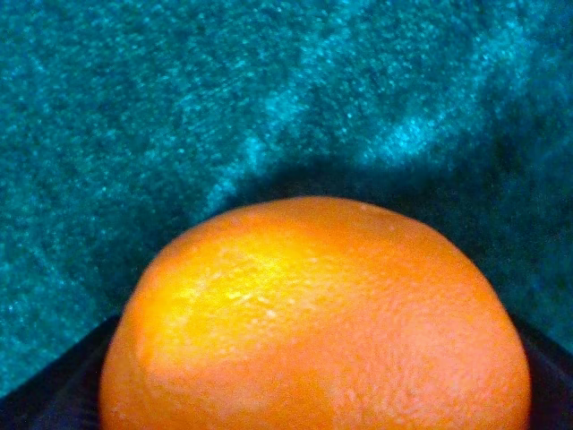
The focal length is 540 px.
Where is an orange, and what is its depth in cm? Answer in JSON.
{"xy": [313, 313], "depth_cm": 7.8}
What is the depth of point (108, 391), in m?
0.083
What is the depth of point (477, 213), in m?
0.121
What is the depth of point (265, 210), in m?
0.092
